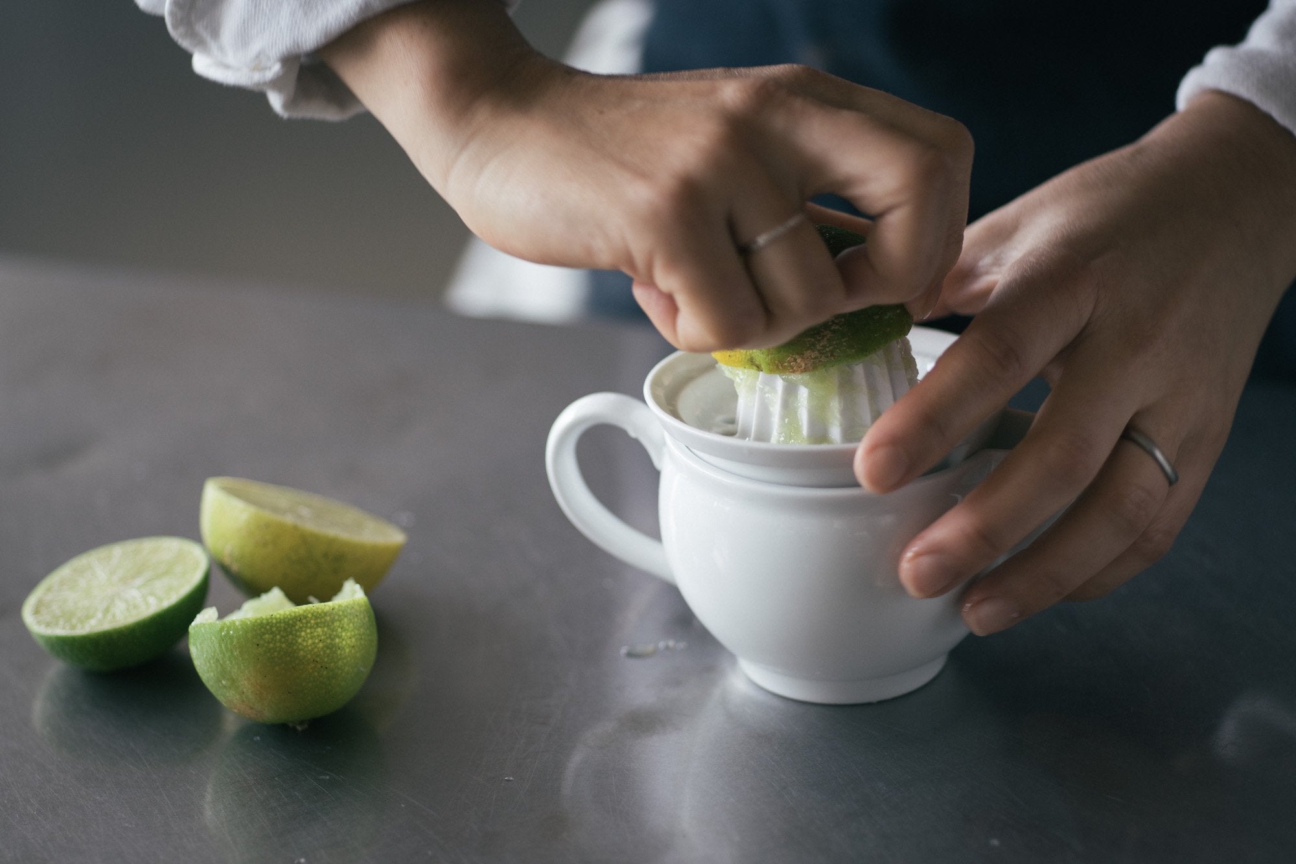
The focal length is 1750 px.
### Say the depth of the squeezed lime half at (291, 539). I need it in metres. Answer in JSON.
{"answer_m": 0.446}

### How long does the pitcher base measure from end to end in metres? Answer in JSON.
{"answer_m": 0.045}

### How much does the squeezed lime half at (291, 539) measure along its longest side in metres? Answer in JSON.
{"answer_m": 0.051}

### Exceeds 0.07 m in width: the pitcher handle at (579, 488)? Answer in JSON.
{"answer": false}

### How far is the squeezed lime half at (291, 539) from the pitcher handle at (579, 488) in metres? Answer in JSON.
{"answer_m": 0.075}

